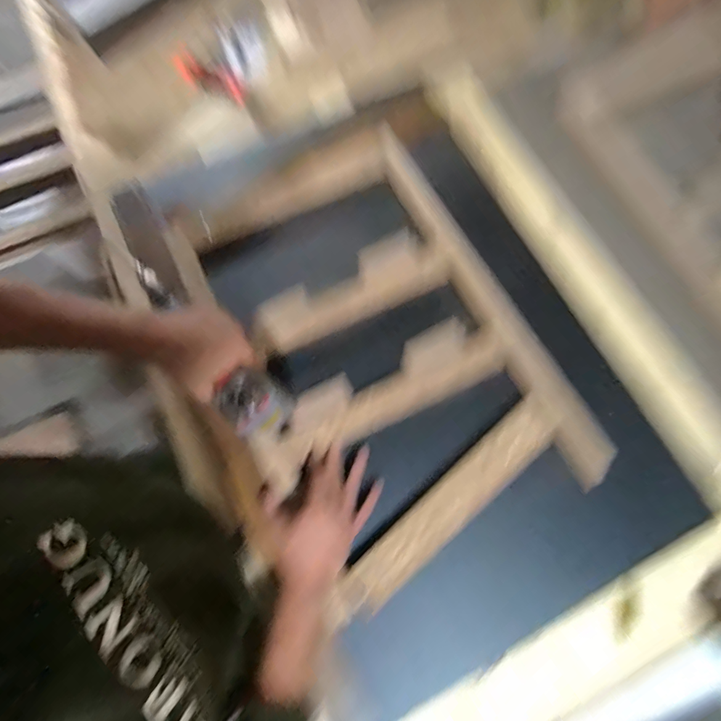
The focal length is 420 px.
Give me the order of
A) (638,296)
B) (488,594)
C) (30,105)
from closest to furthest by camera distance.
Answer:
(488,594) → (638,296) → (30,105)

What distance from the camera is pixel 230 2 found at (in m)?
0.766

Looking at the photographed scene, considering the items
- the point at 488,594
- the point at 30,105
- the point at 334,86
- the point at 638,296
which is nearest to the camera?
the point at 488,594

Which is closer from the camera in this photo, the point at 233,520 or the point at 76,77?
the point at 233,520

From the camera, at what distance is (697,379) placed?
1.839 feet

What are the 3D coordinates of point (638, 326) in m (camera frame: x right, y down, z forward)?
(0.398, -0.049, 0.600)

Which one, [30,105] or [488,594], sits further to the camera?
[30,105]

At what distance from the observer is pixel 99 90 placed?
0.727 m

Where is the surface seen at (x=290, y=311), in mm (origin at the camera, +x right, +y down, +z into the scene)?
(-95, -67, 569)

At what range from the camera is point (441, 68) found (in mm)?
725

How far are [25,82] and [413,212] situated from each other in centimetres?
134.8

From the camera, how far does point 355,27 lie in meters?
0.759

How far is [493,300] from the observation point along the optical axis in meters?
0.573

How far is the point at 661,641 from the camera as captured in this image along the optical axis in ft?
1.575

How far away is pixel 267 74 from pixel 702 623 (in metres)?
1.091

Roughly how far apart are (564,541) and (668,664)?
16.1 centimetres

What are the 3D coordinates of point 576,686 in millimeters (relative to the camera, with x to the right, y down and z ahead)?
(243, 368, 471)

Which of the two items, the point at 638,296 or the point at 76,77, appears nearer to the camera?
the point at 638,296

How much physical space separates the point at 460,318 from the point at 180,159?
52.3 cm

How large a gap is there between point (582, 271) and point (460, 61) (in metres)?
0.428

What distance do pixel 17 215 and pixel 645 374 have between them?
1.573m

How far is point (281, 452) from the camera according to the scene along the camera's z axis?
1.717 feet

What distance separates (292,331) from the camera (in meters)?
0.561
